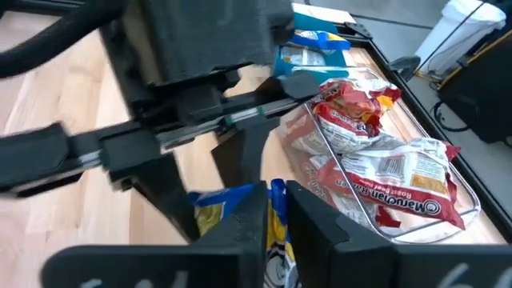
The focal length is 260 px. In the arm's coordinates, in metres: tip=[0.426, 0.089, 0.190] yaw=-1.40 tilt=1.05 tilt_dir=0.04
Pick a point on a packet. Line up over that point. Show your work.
Packet: pixel (275, 192)
Where the gripper would land: (221, 284)
Error right in the picture ≈ -0.004 m
Error up in the picture ≈ -0.006 m, ignoring height (the point only appears above the landing spot because of the viewpoint)
Picture right, in the arm's axes = (cos(yaw), sin(yaw)) = (cos(-1.40), sin(-1.40)) = (0.170, -0.985)
Picture up, in the arm's axes = (-sin(yaw), cos(yaw)) = (0.985, 0.170)
Move = error right × picture right + error up × picture up = -0.004 × (0.170, -0.985) + (-0.006) × (0.985, 0.170) = (-0.007, 0.003) m
New position = tip + move = (0.426, 0.089) + (-0.007, 0.003) = (0.419, 0.092) m
Length of the move = √((-0.007)² + 0.003²) = 0.008 m
Lined up to begin with (within 0.02 m)? 0.008 < 0.02, so yes
